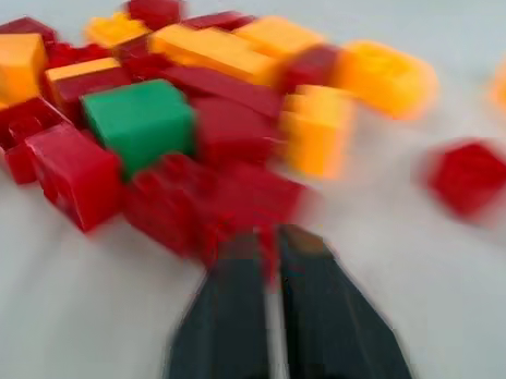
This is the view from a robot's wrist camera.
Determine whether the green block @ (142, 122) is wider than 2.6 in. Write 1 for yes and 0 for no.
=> 0
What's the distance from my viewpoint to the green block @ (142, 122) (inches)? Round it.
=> Looks like 7 in.
